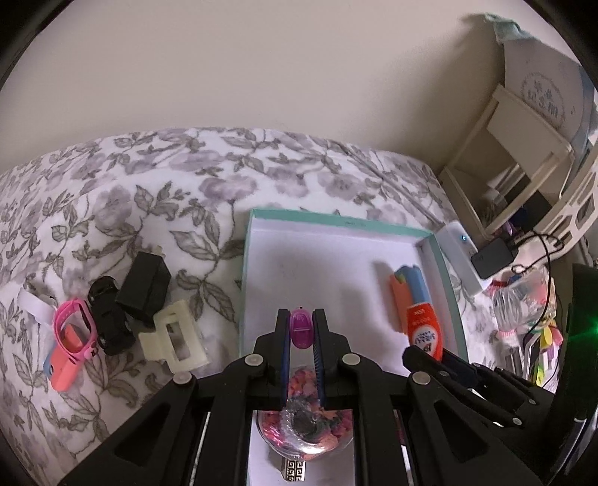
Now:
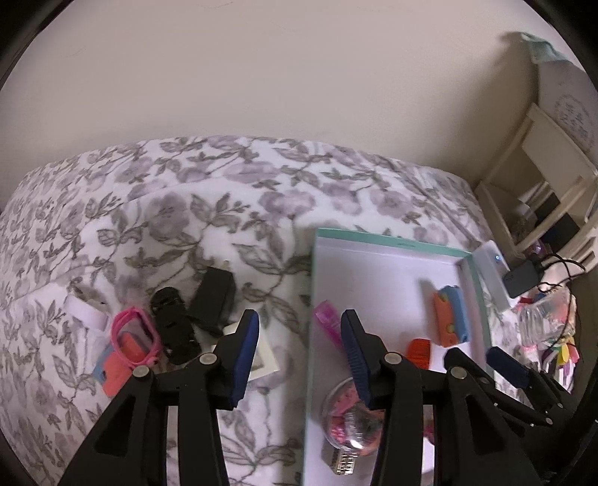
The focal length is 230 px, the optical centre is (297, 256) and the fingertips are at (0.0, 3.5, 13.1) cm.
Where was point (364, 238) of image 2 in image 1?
[307, 218]
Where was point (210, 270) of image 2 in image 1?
[140, 254]
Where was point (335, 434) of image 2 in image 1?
[269, 434]
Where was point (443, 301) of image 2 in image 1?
[401, 283]
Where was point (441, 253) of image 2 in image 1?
[398, 233]
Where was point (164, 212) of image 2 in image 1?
[110, 205]
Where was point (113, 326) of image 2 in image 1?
[55, 319]
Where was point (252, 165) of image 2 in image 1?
[197, 154]
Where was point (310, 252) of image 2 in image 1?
[245, 234]
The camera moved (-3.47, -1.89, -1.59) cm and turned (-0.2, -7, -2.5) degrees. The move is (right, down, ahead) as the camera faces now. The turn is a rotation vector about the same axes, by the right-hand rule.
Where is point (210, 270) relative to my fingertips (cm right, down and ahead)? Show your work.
In image 1: (140, 254)
Lens distortion: too large to triangulate
Estimated depth ≈ 19.1 cm
Right of the camera ≈ -7.6 cm
Down from the camera ≈ 1.2 cm
From the fingertips = (right, down, depth) − fingertips = (-7.6, 1.2, 19.1) − (0.0, 3.5, 13.1) = (-7.6, -2.3, 6.0) cm
Between the fingers? no
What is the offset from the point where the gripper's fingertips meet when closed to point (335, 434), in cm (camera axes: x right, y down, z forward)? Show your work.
In image 1: (269, 434)
Lens distortion: too large to triangulate
Estimated depth ≈ 12.8 cm
Right of the camera ≈ 2.7 cm
Down from the camera ≈ 12.8 cm
From the fingertips = (right, down, depth) − fingertips = (2.7, 12.8, 12.8) − (0.0, 3.5, 13.1) = (2.7, 9.3, -0.3) cm
Between the fingers? no
